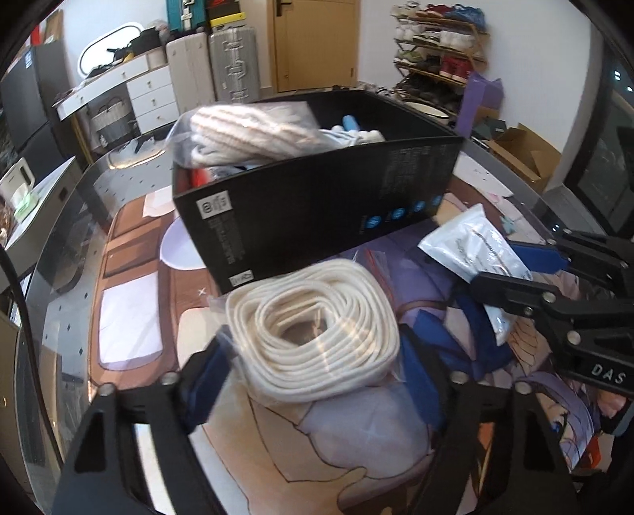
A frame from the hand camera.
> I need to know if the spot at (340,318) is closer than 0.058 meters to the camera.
nope
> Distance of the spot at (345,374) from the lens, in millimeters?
roughly 90 millimeters
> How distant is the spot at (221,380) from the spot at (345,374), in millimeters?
roughly 51 millimeters
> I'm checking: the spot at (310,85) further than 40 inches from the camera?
yep
